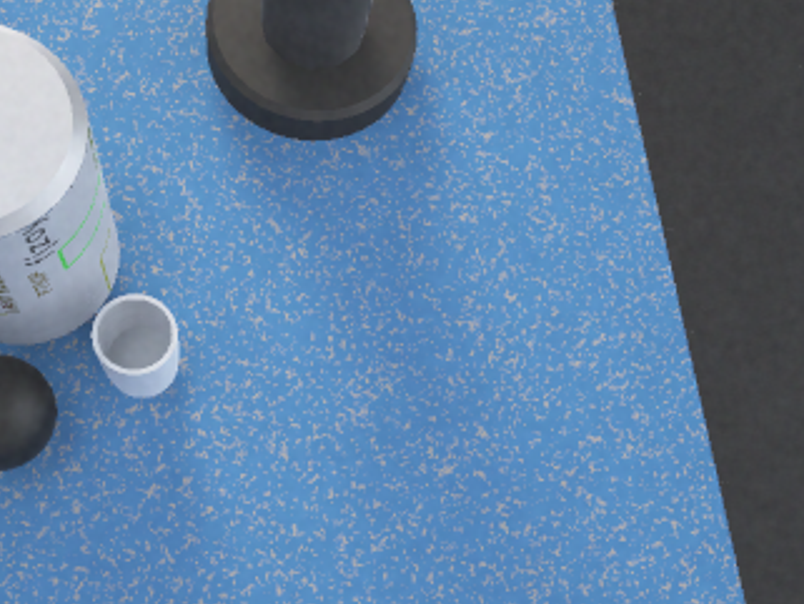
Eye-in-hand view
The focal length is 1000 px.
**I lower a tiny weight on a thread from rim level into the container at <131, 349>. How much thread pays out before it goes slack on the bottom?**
Around 0.031 m.

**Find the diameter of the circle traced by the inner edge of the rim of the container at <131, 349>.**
Around 0.026 m.

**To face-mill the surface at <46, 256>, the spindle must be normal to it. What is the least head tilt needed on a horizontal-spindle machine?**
Around 0°.

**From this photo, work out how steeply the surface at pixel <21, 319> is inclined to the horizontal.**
Around 90°.

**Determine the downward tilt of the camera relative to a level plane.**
Around 68°.

